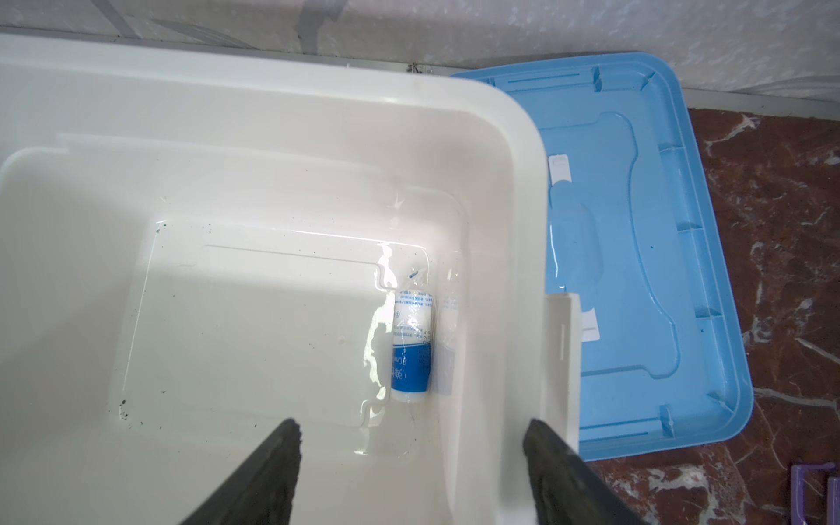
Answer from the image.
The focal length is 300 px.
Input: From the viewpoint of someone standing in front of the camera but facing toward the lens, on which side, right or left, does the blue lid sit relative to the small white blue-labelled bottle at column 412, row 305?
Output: Left
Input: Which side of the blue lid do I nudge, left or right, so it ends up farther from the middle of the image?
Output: Left
